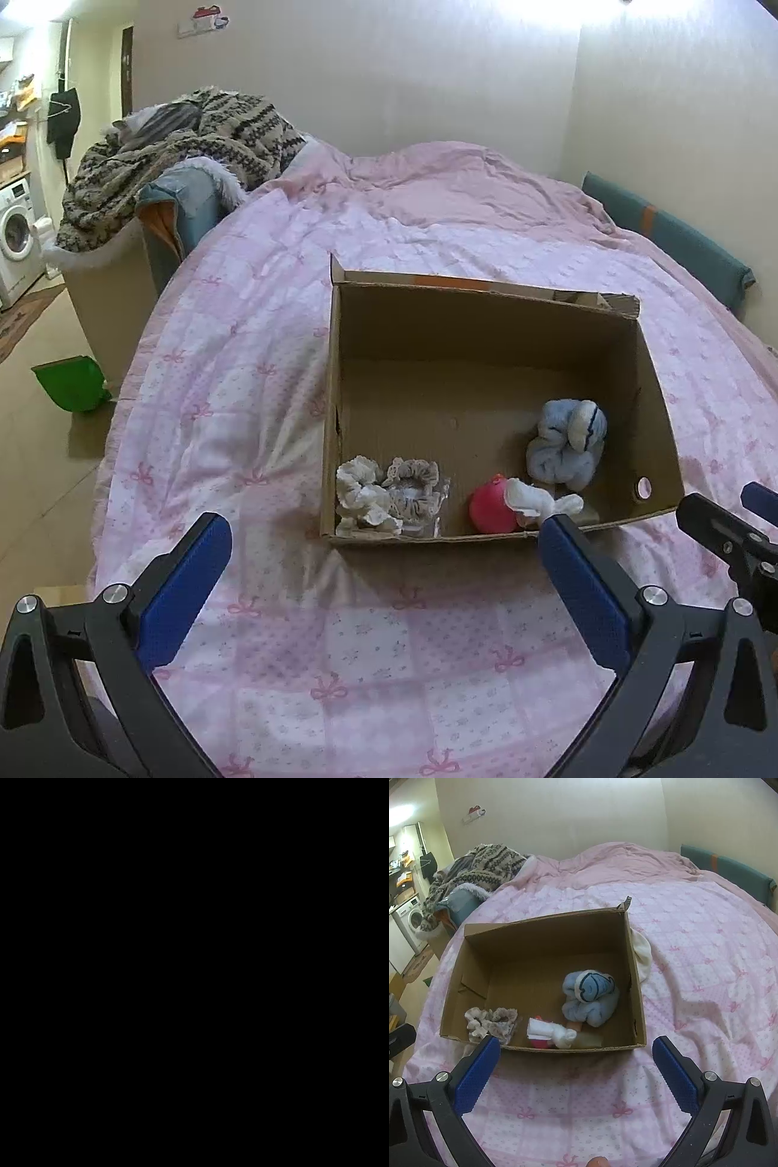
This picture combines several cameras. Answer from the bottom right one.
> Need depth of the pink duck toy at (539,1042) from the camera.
about 9.3 inches
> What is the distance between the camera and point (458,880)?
about 22.7 inches
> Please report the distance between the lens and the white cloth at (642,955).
about 14.3 inches
